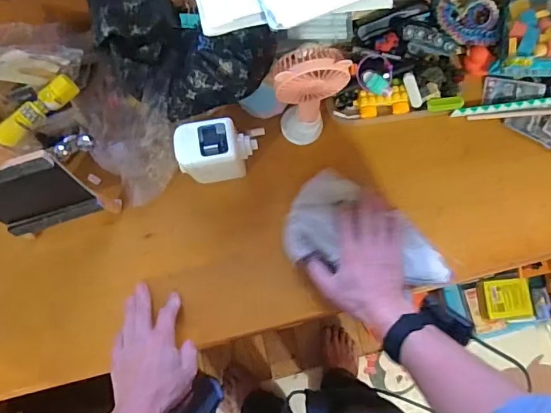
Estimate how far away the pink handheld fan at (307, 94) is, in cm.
60.1
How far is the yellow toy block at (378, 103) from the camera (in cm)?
69.8
